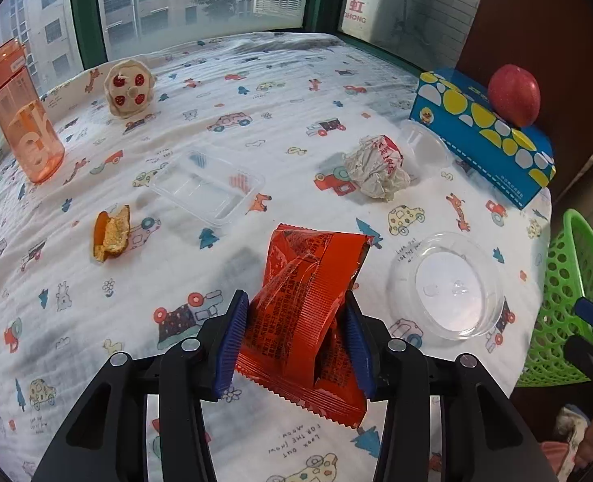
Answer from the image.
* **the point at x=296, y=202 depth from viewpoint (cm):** 21.4
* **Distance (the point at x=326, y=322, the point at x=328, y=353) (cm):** 1.5
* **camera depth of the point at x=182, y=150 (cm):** 23.7
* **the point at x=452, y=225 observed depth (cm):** 21.7
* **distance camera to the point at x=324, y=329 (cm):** 9.8
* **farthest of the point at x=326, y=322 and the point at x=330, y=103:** point at x=330, y=103
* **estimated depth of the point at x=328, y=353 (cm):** 9.9
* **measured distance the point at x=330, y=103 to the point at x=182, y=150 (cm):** 21.1
